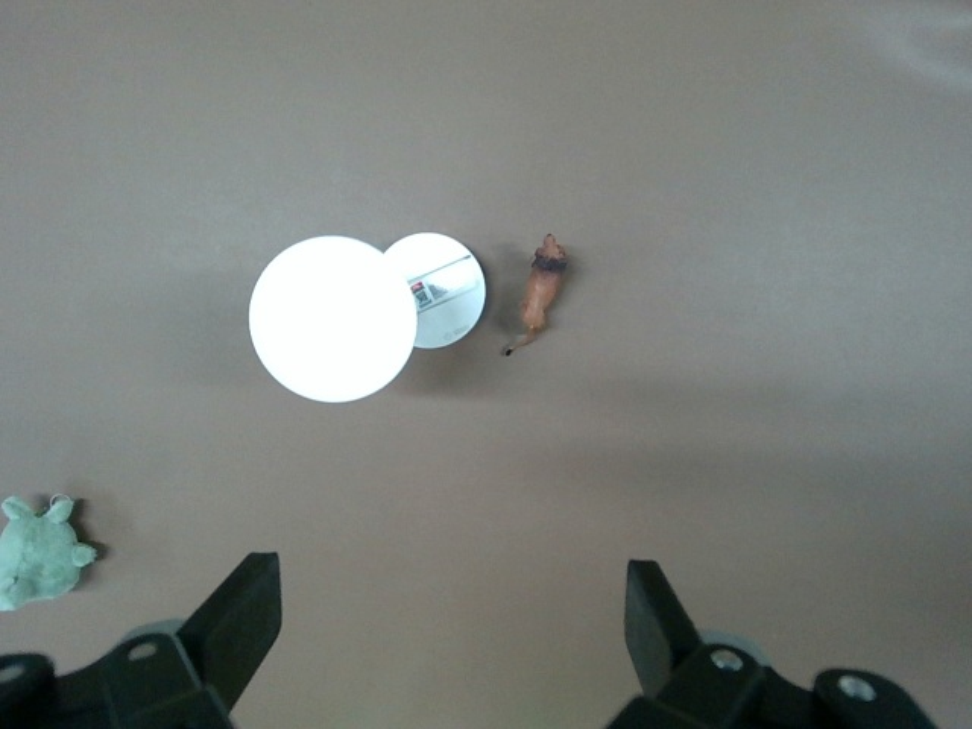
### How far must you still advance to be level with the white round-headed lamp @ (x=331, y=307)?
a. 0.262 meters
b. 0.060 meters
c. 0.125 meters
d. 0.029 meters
a

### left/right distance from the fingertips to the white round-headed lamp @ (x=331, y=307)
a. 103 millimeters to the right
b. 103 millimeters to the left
b

